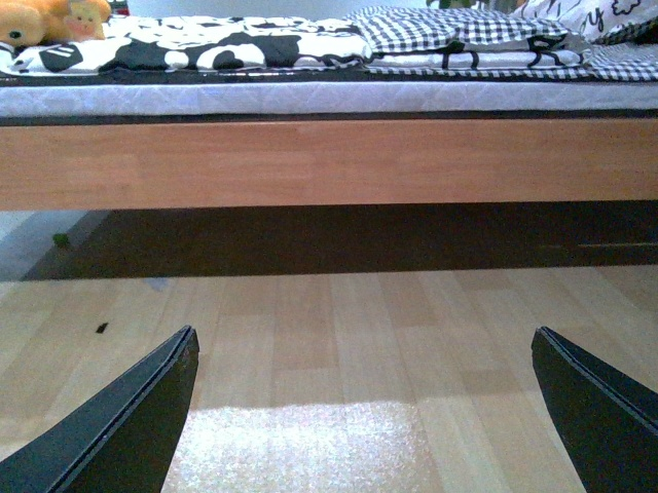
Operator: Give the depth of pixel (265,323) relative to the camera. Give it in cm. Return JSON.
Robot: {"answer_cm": 94.5}
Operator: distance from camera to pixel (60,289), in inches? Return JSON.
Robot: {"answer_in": 40.8}
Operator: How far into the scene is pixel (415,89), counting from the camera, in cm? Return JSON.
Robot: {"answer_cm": 78.0}
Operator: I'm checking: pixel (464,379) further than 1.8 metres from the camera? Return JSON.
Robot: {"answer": false}
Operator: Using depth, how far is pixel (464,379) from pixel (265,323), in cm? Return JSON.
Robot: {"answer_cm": 44.4}
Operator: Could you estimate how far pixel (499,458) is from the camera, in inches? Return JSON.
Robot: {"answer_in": 25.5}
